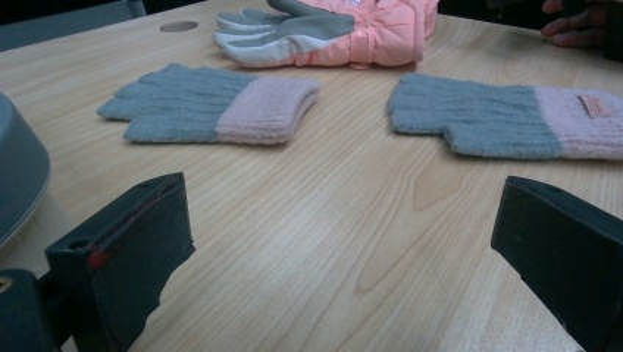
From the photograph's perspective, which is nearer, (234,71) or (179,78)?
(179,78)

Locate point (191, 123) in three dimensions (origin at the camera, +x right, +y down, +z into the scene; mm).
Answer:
(-81, -35, 218)

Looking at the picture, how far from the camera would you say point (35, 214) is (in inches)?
2.93

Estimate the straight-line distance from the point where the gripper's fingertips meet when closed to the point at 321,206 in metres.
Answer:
0.06

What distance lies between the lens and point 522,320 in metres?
0.12

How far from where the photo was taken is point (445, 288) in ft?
0.44

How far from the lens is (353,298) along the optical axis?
0.13m

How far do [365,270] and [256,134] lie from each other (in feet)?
0.37

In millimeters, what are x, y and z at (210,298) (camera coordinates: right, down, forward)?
(-41, 51, 131)

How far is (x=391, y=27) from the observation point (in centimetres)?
27.5

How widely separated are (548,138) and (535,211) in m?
0.16

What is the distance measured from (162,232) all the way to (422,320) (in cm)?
10.2

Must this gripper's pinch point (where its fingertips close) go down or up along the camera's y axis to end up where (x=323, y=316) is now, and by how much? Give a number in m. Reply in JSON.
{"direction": "down", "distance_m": 0.049}

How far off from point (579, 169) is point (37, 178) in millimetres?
256

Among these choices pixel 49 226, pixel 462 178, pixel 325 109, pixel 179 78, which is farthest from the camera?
pixel 179 78

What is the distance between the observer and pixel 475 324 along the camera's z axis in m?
0.12

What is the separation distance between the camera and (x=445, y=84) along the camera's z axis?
0.853 feet

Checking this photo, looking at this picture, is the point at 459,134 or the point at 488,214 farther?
the point at 459,134

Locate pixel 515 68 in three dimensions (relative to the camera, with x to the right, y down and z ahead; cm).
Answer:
(19.7, -10.4, 30.4)

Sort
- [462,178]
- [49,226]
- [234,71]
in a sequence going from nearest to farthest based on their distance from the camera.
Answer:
1. [49,226]
2. [462,178]
3. [234,71]

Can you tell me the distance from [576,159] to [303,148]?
6.84 inches

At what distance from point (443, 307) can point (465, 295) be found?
1.2 cm

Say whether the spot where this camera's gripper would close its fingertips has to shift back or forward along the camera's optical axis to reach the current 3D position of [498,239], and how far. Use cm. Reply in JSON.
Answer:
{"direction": "back", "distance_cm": 2.3}

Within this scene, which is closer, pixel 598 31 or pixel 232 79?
pixel 232 79

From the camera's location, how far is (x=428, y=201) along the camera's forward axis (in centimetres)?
17.2

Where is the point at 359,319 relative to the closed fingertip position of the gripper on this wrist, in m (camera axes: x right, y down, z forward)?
(0.009, 0.050, 0.012)

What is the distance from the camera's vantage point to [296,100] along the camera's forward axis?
224 mm
